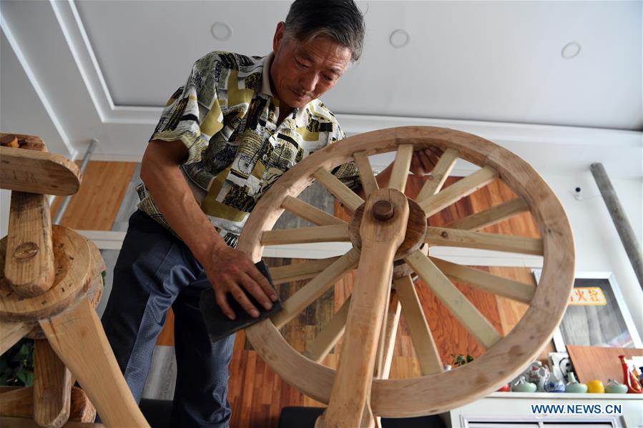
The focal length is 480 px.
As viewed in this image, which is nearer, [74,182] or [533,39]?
[74,182]

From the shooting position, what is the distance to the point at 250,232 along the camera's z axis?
3.41 feet

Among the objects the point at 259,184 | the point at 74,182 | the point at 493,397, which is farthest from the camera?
the point at 493,397

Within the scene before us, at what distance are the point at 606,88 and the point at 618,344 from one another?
6.27 feet

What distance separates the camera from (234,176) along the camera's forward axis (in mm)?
1336

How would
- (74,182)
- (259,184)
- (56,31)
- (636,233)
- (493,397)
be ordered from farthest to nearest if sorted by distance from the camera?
(636,233), (56,31), (493,397), (259,184), (74,182)

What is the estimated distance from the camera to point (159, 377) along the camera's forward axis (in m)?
2.84

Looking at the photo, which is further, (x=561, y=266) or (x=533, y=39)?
(x=533, y=39)

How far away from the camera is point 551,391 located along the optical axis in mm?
2664

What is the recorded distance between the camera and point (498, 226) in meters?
3.70

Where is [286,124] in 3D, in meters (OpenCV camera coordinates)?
(-0.11, -0.27, 1.44)

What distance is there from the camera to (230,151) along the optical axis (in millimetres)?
1358

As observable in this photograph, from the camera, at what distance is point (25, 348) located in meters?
2.29

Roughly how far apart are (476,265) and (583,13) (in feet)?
6.09

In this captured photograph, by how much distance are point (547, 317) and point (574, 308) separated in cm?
296

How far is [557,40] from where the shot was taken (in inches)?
132

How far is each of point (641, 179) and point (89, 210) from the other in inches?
183

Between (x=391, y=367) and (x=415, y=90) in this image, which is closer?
(x=391, y=367)

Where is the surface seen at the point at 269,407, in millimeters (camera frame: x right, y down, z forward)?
(-298, 1106, 2713)

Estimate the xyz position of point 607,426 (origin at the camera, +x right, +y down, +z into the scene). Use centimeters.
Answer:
(153, 114, 254)

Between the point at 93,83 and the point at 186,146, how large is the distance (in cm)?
297

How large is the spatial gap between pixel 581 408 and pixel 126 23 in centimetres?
373

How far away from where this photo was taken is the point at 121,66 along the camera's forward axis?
3568 mm
